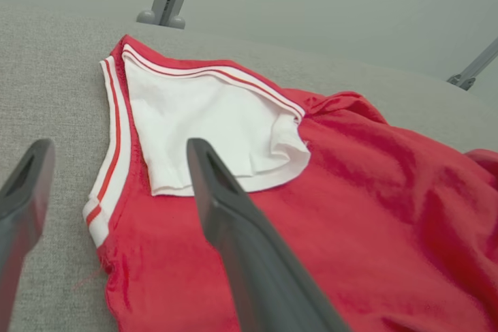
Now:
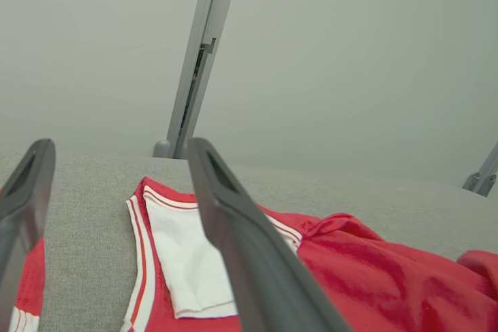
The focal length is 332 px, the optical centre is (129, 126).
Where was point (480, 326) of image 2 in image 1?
[488, 222]
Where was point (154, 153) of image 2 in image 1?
[138, 20]
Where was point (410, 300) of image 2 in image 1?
[416, 189]
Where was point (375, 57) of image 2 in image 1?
out of view
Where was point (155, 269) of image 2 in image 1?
[131, 140]
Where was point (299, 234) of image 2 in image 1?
[302, 109]
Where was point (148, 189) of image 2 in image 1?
[128, 48]
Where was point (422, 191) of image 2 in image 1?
[417, 84]
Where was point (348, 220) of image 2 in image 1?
[356, 99]
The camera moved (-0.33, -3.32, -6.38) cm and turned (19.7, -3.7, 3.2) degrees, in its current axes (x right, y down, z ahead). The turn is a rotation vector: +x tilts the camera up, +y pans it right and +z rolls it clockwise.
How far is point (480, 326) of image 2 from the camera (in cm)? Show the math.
Match in image 1: (488, 222)
Lens distortion: too large to triangulate
Estimated depth ~ 22.1 cm
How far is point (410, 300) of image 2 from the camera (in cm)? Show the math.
Match in image 1: (416, 189)
Lens distortion: too large to triangulate
Estimated depth ~ 25.0 cm
